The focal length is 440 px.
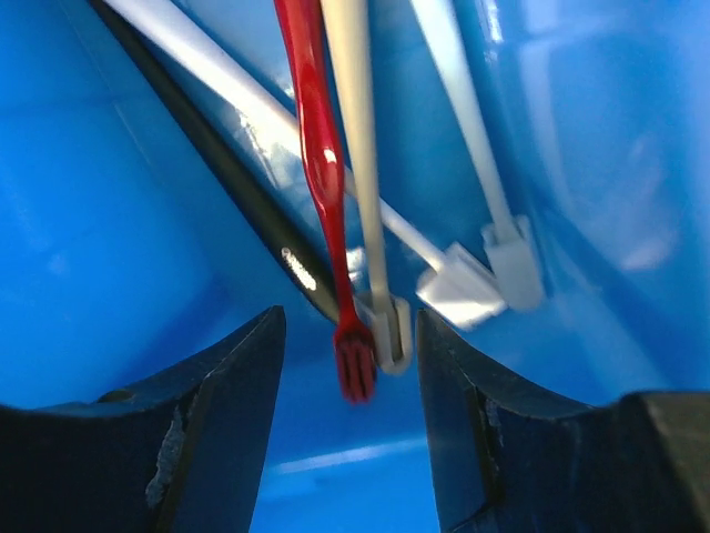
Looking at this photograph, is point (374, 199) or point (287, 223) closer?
point (374, 199)

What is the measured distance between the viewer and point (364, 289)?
0.561 ft

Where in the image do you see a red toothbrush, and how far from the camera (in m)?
(316,156), 0.139 m

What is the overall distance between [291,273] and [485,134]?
3.42 inches

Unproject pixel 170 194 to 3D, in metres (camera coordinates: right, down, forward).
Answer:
(-0.076, -0.027, 0.172)

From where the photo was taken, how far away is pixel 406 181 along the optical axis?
156mm

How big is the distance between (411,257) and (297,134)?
61 millimetres

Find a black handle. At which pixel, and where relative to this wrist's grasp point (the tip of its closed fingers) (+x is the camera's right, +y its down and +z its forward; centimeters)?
(223, 167), offset (-4.6, -5.4, 1.0)

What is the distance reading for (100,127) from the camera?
15.0 cm

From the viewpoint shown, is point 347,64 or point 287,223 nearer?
point 347,64

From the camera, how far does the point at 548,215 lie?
143 mm

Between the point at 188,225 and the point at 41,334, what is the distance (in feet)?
0.24

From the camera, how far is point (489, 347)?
6.50 inches

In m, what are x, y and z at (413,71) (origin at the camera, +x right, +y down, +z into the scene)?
(0.016, -0.062, 0.141)

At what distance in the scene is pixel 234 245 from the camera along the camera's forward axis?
17.9 centimetres

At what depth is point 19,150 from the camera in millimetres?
121

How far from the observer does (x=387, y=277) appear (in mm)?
172

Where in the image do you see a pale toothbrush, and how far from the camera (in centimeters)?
(353, 133), 13.3 centimeters

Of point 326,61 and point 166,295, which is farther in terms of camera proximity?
point 166,295

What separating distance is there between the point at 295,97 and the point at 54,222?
0.08 meters
